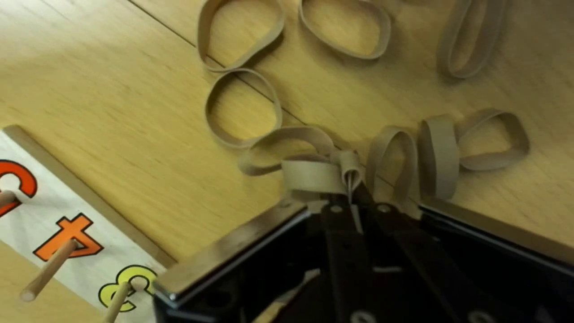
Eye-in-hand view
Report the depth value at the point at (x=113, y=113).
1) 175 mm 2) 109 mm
1

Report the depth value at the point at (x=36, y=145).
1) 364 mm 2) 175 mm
2

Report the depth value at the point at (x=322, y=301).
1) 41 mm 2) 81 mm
2

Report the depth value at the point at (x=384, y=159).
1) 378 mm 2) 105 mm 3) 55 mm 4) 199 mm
4

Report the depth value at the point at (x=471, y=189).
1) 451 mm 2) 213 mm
2

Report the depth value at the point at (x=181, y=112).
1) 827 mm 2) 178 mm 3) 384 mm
2

